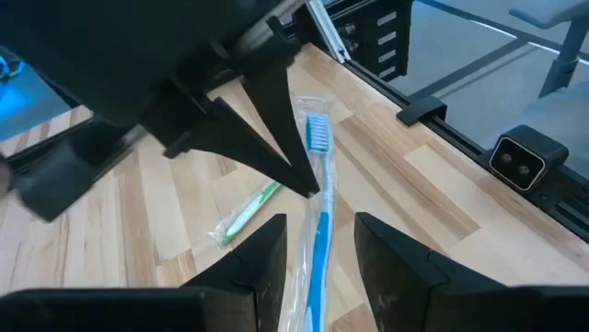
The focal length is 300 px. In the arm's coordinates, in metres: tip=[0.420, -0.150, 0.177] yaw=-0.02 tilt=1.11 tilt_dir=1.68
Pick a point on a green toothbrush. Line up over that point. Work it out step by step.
Green toothbrush: at (259, 201)
Going straight down, the gripper lands: below the picture
Gap right in the picture: about -0.104 m
Gap up in the picture: about 0.153 m
Picture right, in the arm's axes = (cos(yaw), sin(yaw)) = (cos(-0.02), sin(-0.02)) = (1.000, -0.020)
Picture up, in the arm's axes = (-sin(yaw), cos(yaw)) = (0.020, 1.000)
Move = gap right * picture right + gap up * picture up = -0.104 * (1.000, -0.020) + 0.153 * (0.020, 1.000) = (-0.101, 0.155) m
Goal = tip + move = (0.420, -0.150) + (-0.101, 0.155) = (0.319, 0.005) m
Length of the move = sqrt((-0.101)^2 + 0.155^2) = 0.185 m
Lined up before the move (within 0.02 m)? 0.185 >= 0.02, so no
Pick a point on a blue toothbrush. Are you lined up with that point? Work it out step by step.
Blue toothbrush: at (319, 135)
Going straight down, the gripper lands: below the picture
Gap right in the picture: about -0.003 m
Gap up in the picture: about 0.076 m
Picture right, in the arm's axes = (cos(yaw), sin(yaw)) = (cos(-0.02), sin(-0.02)) = (1.000, -0.020)
Picture up, in the arm's axes = (-sin(yaw), cos(yaw)) = (0.020, 1.000)
Move = gap right * picture right + gap up * picture up = -0.003 * (1.000, -0.020) + 0.076 * (0.020, 1.000) = (-0.001, 0.076) m
Goal = tip + move = (0.420, -0.150) + (-0.001, 0.076) = (0.419, -0.074) m
Length of the move = sqrt((-0.001)^2 + 0.076^2) = 0.076 m
Lined up (within 0.02 m)? 0.076 >= 0.02, so no
